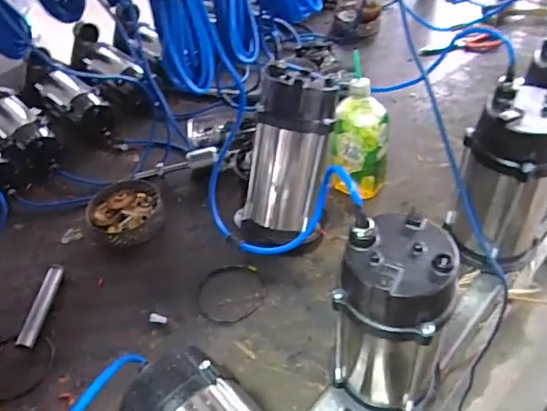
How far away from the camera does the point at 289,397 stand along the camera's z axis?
0.666 meters

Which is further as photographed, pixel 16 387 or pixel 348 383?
pixel 16 387

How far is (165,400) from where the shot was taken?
50.8 centimetres

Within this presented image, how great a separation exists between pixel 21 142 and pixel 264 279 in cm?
58.7

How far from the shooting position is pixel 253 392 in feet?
2.242

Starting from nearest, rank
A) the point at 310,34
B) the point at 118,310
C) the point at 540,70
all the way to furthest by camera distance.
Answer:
1. the point at 540,70
2. the point at 118,310
3. the point at 310,34

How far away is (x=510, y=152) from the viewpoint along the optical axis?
2.059 feet

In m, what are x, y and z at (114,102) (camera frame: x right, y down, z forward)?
(-0.372, -0.239, 1.171)

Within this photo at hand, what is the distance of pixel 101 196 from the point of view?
0.906 meters

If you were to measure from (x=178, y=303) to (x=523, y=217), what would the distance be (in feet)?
1.741

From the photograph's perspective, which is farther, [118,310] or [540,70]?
[118,310]

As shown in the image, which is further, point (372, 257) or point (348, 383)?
point (348, 383)

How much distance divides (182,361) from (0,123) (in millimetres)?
773

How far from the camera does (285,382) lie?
0.682 metres

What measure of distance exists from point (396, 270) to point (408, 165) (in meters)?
0.506

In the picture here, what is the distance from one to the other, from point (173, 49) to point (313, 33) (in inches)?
32.19

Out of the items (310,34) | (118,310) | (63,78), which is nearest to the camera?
(118,310)

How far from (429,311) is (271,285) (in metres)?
0.338

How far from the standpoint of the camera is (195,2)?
0.544 meters

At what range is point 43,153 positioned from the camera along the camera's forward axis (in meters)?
1.007

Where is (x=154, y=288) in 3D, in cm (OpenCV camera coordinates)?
(-19.5, 13.6, 82.3)

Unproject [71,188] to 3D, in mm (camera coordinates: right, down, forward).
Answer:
(-399, -33, 995)

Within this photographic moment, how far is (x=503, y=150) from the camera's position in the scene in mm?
634
